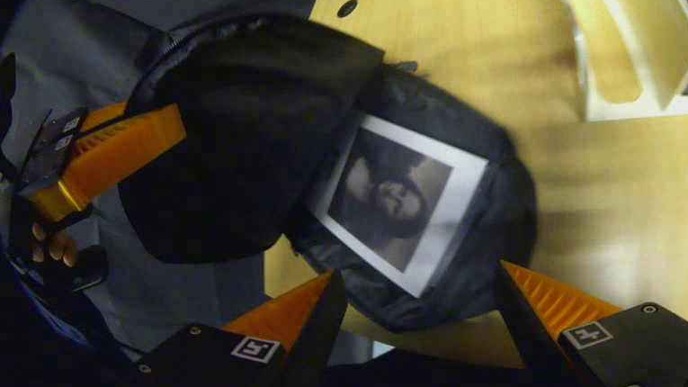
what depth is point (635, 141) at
About 15.5 centimeters.
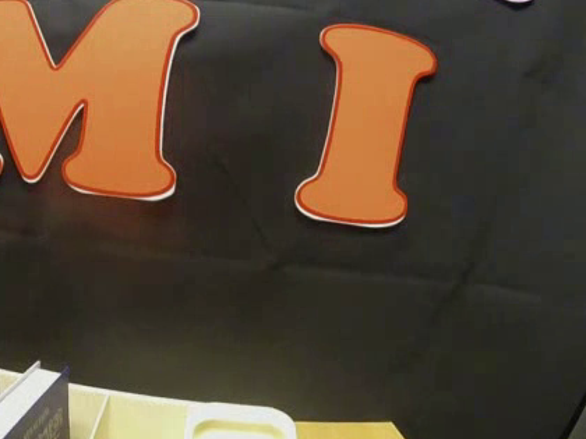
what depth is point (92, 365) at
About 57.6 centimeters.
